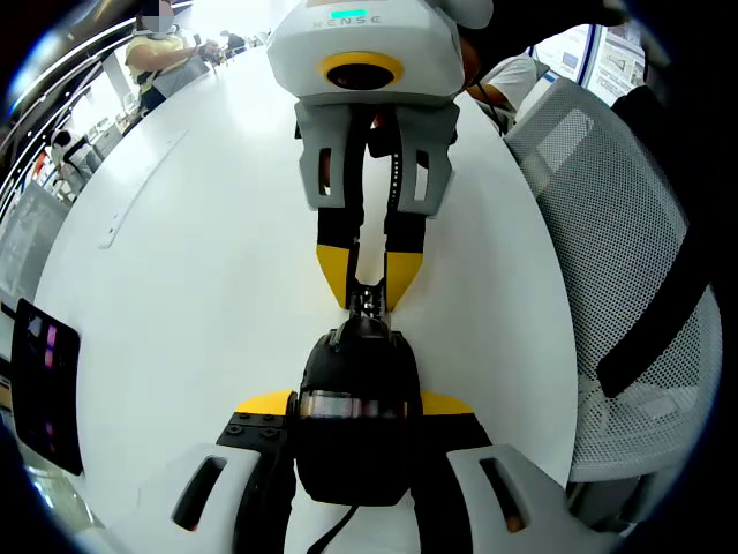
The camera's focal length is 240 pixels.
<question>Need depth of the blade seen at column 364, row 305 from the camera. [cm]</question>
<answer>16.7</answer>
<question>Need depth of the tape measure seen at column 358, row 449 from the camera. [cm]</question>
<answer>6.6</answer>
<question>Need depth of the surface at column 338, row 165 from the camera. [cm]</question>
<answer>12.7</answer>
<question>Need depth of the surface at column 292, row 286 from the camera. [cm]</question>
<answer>18.8</answer>
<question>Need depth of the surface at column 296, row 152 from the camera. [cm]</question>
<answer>26.5</answer>
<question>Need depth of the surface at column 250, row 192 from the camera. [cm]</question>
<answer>23.8</answer>
